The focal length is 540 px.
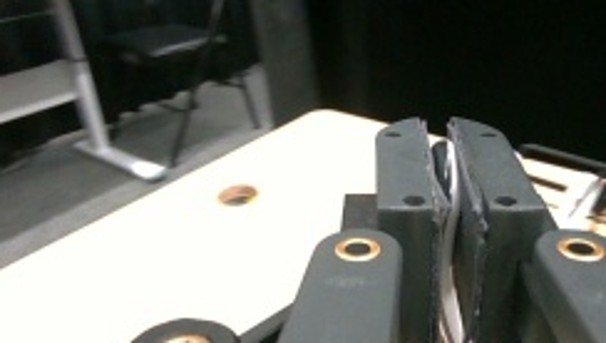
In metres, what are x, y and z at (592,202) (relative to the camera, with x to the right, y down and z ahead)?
(0.289, 0.032, 0.502)

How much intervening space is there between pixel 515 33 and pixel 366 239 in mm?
1245

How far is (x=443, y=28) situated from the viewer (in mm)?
1329

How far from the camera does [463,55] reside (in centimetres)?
131.2

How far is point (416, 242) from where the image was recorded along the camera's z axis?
8.0 centimetres

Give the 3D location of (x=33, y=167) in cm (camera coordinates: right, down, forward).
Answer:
(-100.0, -1.7, 222.5)

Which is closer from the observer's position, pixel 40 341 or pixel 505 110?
pixel 40 341

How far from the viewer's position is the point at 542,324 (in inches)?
2.82

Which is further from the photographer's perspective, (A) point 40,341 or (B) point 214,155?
(B) point 214,155

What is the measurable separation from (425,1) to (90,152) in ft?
4.92

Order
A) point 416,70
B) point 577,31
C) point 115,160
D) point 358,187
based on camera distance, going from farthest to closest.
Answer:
point 115,160 → point 416,70 → point 577,31 → point 358,187

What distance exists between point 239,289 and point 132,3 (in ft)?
7.25

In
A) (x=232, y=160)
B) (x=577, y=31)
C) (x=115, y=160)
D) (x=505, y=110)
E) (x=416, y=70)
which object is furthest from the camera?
(x=115, y=160)

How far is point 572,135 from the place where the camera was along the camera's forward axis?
3.787 ft

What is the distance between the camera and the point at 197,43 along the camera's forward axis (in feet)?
6.65

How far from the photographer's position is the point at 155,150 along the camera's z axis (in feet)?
7.31

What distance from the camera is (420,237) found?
3.15 inches

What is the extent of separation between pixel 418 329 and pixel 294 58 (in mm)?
1619

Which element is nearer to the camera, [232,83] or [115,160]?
[115,160]

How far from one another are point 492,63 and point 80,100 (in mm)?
1548

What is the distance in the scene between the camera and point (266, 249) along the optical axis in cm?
52.5

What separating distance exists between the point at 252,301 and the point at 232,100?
88.59 inches

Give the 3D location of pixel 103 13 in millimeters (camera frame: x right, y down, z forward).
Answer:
(-801, -647, 2345)
